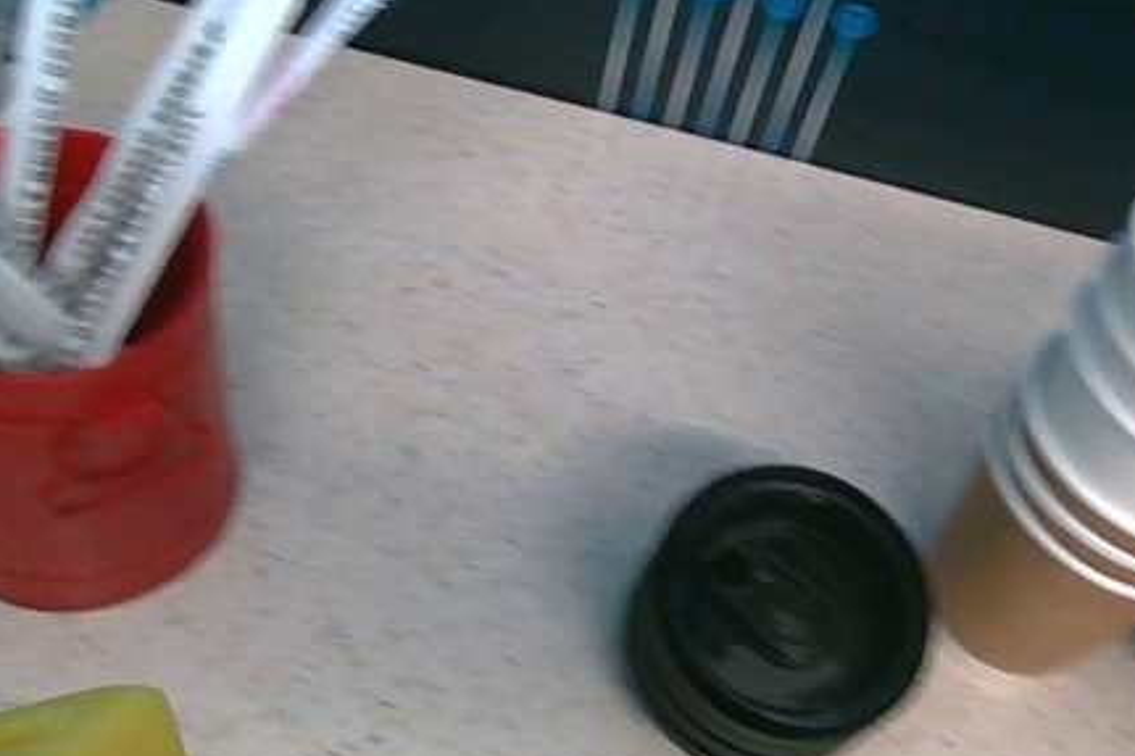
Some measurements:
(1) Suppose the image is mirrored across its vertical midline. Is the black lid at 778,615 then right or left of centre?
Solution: left
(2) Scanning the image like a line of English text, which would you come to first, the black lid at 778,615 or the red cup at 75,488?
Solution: the red cup
